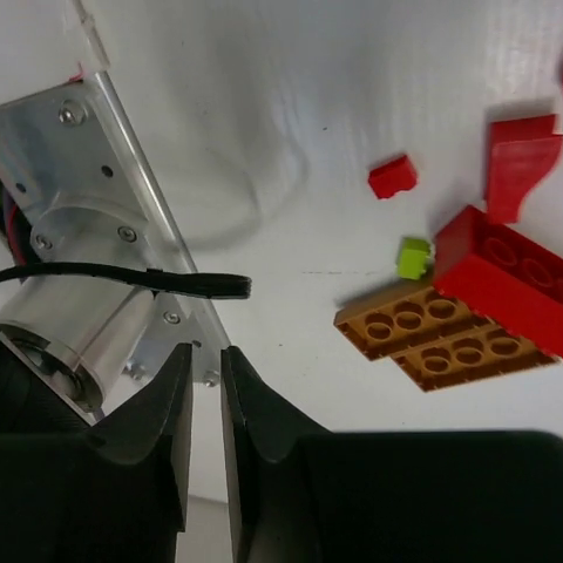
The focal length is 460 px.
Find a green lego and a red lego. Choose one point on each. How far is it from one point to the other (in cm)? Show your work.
Green lego: pixel (414, 249), depth ≈ 19.2 cm
Red lego: pixel (508, 278), depth ≈ 15.9 cm
Offset in the image plane ≈ 2.2 cm
Depth offset = 19.2 − 15.9 = 3.3 cm
Distance = √(offset in the image plane² + depth offset²) = √(2.2² + 3.3²) = 4.0 cm
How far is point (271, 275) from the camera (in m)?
0.237
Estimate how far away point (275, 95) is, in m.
0.173
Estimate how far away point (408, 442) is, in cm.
3.4
